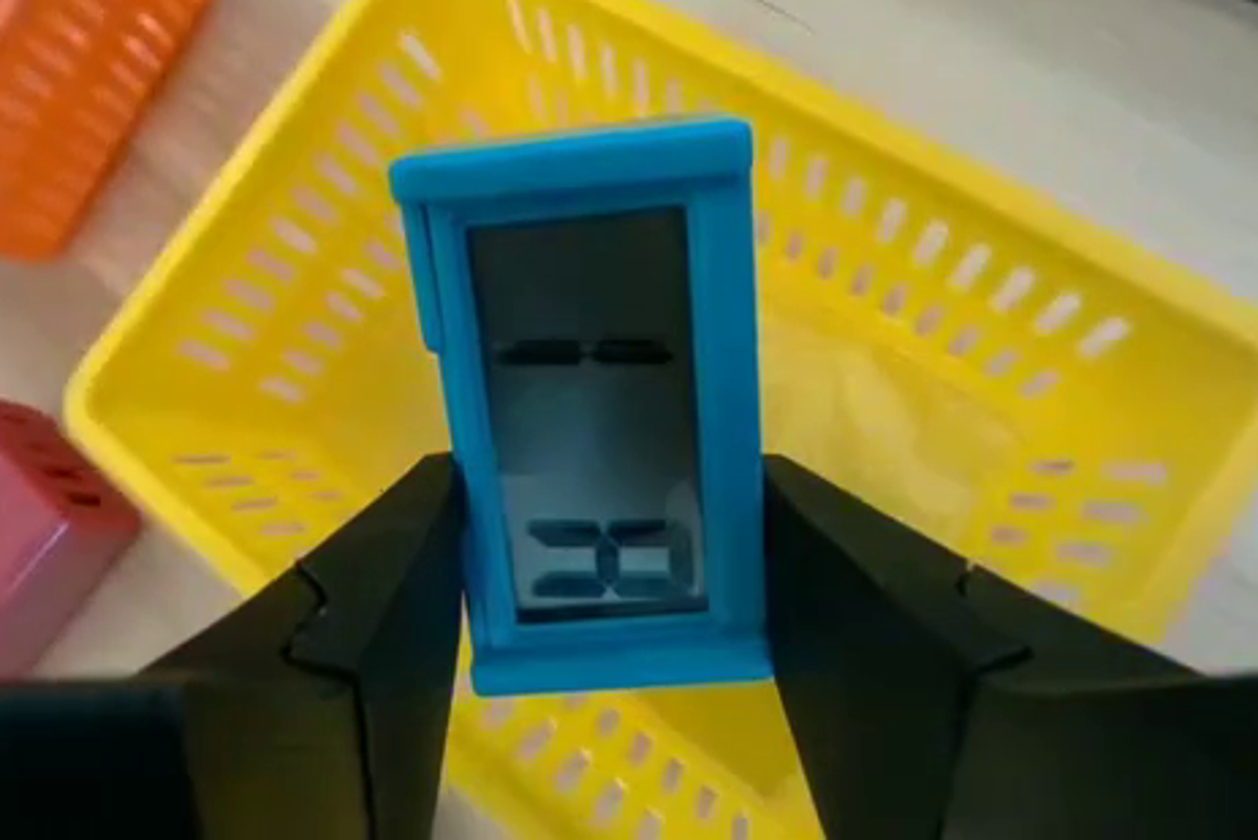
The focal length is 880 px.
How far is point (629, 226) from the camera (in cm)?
8.7
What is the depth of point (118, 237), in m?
0.227
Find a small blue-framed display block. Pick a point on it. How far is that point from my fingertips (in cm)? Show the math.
Where the fingertips would meet: pixel (617, 495), depth: about 10.9 cm
Small blue-framed display block: pixel (580, 229), depth: about 8.8 cm
Forward = object depth - fingertip depth = 8.8 - 10.9 = -2.1 cm
Right of the fingertips: about -0.6 cm
Down from the fingertips: about -3.0 cm
Distance = sqrt(forward^2 + right^2 + down^2) = sqrt((-2.1)^2 + (-0.6)^2 + (-3.0)^2) = 3.7 cm
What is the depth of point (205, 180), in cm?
22.4
